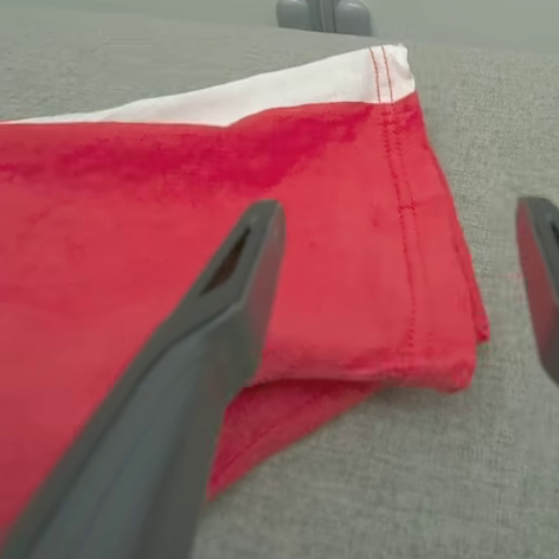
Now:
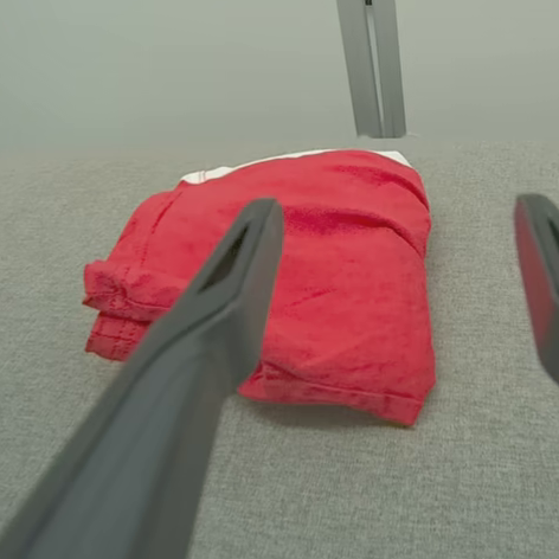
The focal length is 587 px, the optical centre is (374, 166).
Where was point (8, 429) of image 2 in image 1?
out of view
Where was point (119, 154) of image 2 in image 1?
out of view
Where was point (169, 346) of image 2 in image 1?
on the gripper
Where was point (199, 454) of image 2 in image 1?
on the gripper
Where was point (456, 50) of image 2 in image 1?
out of view
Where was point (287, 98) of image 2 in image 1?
out of view
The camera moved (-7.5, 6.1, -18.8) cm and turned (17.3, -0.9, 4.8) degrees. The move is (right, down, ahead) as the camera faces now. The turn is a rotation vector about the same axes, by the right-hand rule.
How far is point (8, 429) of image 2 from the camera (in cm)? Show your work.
In image 1: out of view, so can't triangulate
Estimated depth ≈ 27.5 cm
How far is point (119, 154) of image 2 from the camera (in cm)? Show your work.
In image 1: out of view, so can't triangulate
Estimated depth ≈ 56.8 cm
